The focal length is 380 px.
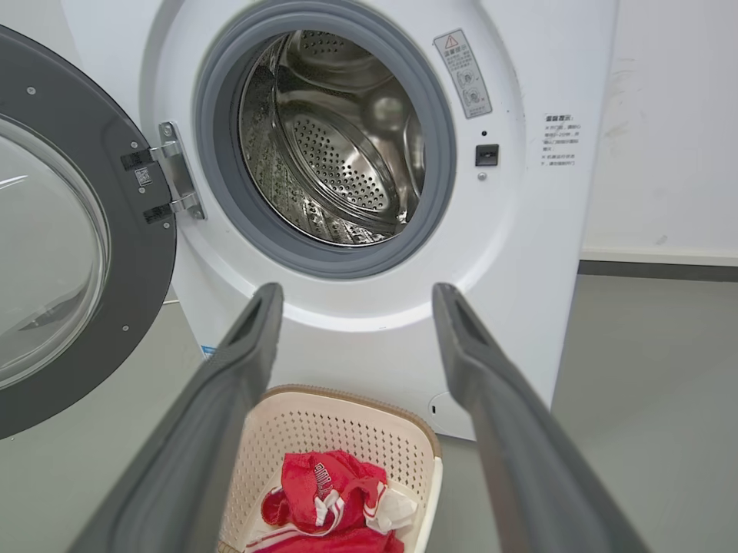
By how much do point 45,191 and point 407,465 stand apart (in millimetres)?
593

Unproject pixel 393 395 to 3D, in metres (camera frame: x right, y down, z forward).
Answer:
(0.039, 0.195, 0.622)

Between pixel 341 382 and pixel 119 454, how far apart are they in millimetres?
463

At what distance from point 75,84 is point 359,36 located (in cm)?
31.8

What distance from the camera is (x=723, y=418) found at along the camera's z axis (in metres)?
0.644

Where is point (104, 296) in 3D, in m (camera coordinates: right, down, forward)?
(-0.339, 0.026, 0.468)

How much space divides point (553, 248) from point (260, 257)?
398mm

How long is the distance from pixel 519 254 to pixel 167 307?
1067 millimetres

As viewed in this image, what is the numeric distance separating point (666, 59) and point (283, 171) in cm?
82.7

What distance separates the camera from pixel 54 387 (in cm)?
45.2

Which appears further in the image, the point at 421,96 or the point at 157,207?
the point at 157,207

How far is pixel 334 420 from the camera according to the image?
0.605 metres

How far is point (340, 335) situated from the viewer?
0.581m

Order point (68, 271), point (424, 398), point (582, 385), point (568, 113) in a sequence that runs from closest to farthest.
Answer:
1. point (568, 113)
2. point (68, 271)
3. point (424, 398)
4. point (582, 385)

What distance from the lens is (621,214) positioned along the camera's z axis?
0.933 meters

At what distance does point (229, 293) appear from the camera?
2.002ft

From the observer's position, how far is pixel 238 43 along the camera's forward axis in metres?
0.418

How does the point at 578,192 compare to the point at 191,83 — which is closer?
the point at 578,192

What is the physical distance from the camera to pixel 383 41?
37.3cm

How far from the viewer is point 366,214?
90.1 centimetres

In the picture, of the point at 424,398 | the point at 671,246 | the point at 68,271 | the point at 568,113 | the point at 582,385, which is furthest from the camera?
the point at 671,246

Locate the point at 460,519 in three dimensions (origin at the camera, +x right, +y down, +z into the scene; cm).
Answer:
(13.1, 35.3, 55.4)
